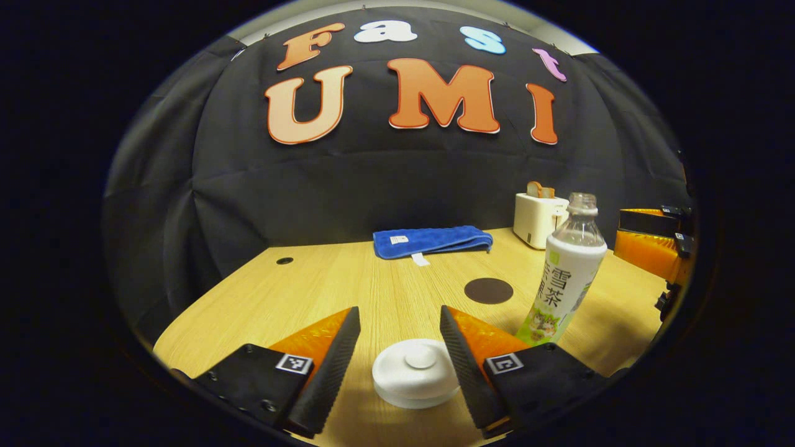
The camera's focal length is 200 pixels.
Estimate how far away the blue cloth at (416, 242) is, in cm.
62.7
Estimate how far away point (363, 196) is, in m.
0.647
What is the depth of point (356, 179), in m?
0.621
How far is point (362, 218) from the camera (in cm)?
67.6
